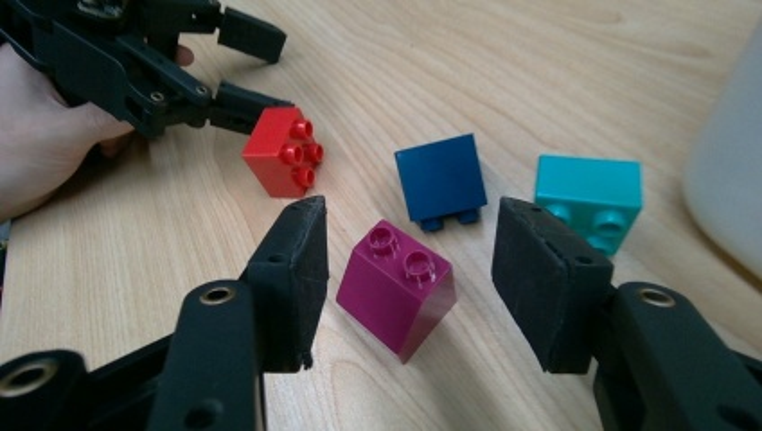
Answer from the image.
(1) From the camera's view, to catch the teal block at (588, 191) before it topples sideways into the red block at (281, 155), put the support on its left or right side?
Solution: left
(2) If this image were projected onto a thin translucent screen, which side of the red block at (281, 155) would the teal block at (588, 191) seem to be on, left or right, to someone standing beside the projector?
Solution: right
